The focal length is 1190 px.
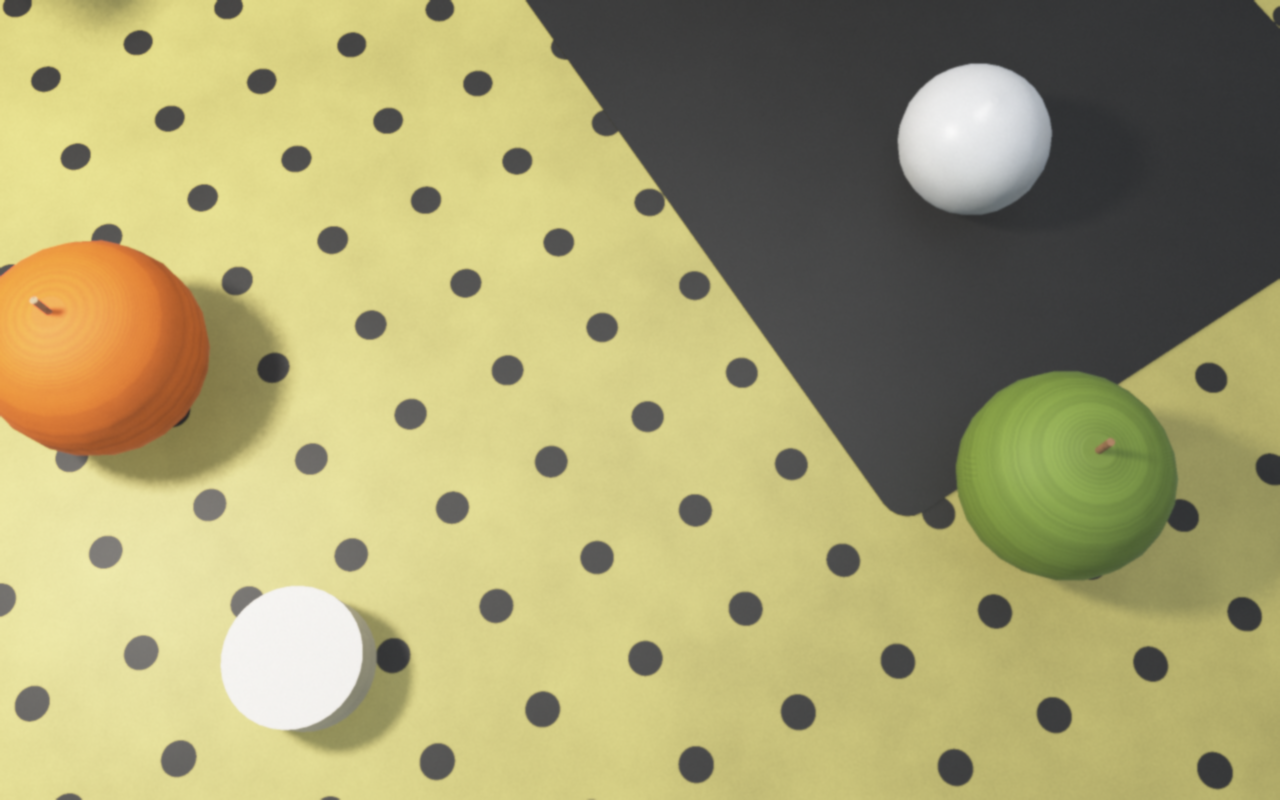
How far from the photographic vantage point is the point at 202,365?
1.397 ft

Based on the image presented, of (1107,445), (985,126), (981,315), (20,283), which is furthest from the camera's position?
(981,315)

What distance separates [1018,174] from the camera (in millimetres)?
437

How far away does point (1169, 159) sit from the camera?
48.7 centimetres

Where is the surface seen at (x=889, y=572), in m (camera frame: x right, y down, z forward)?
(0.092, 0.063, 0.436)

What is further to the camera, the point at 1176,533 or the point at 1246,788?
the point at 1176,533

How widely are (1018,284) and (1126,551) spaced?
0.126 m

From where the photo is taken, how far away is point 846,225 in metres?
0.477

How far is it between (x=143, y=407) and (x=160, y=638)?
87 millimetres

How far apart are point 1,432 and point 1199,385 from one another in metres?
0.460

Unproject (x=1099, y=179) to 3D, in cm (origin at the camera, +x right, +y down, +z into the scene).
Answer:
(18.7, -9.0, 48.4)

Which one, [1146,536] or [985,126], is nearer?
[1146,536]

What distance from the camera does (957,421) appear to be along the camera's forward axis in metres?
0.453

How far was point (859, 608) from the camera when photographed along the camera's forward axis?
43.2cm

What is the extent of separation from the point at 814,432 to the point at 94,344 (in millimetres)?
256

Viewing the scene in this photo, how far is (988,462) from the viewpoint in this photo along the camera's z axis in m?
0.395

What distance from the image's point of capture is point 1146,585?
1.426 ft

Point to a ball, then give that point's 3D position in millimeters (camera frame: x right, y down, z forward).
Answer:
(974, 139), at (121, -94, 430)
